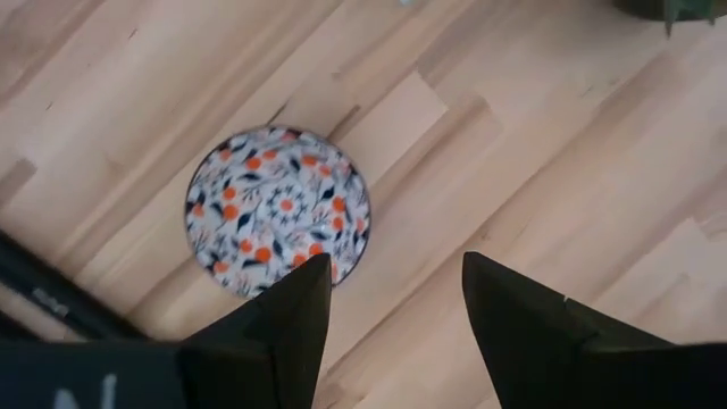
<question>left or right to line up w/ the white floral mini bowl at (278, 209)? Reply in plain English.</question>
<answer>Aligning the TCP with the white floral mini bowl at (278, 209) requires a shift to the left.</answer>
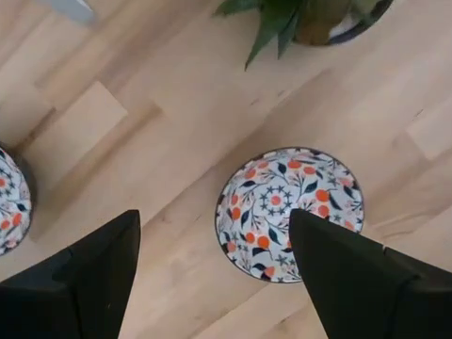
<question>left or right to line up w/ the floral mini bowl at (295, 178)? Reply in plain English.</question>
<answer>Aligning the TCP with the floral mini bowl at (295, 178) requires a shift to the right.</answer>
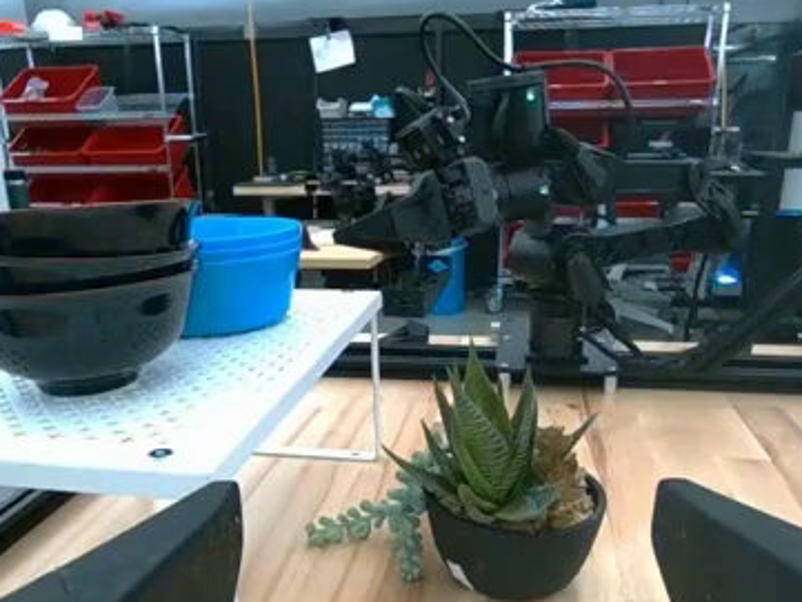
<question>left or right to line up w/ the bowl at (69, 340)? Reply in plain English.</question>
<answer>Aligning the TCP with the bowl at (69, 340) requires a shift to the left.</answer>
